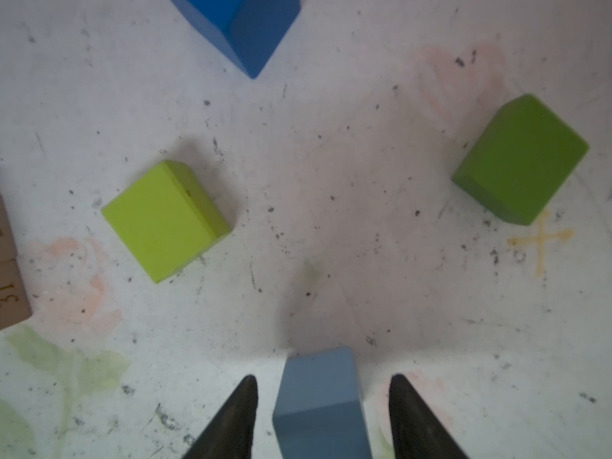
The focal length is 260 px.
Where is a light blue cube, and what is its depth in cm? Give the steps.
Position in the image: (319, 413)
Opposite edges: (272, 418), (361, 402)
Span in the image = sqrt((361 - 272)^2 + (418 - 402)^2) = 90 px
Physical span: about 3.0 cm
Distance from the camera = focal length * physical span / span in the image = 260 * 3.0 / 90 = 8.7 cm
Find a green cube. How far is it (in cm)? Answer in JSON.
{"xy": [166, 220], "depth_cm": 9.0}
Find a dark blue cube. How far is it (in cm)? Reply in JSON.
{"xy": [245, 27], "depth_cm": 7.2}
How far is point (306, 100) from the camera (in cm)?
9.7
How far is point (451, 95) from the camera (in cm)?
9.6
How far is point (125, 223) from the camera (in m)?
0.090
